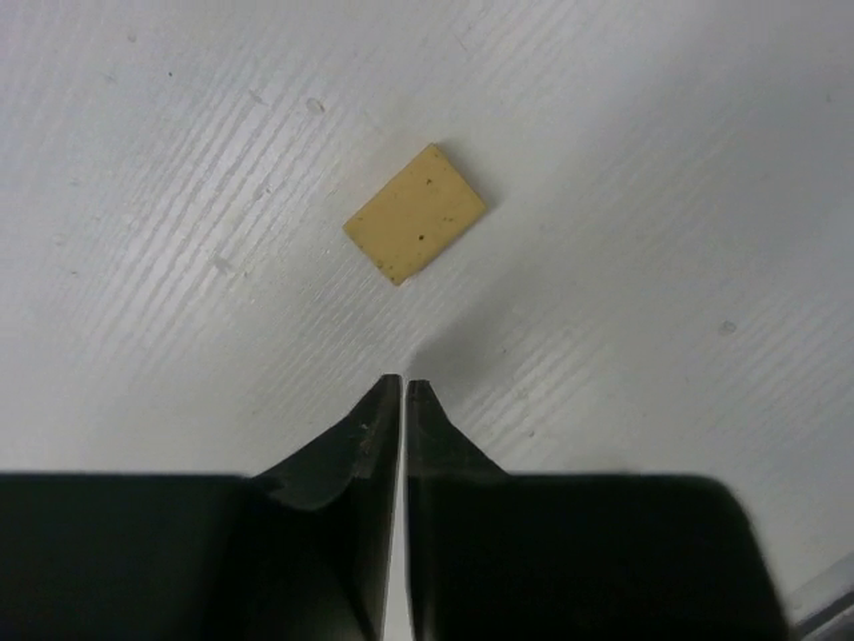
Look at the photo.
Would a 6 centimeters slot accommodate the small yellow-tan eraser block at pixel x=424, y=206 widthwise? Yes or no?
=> yes
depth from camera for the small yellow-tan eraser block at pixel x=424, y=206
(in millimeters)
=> about 138 millimeters
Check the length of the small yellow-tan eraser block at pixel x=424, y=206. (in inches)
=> about 1.3 inches
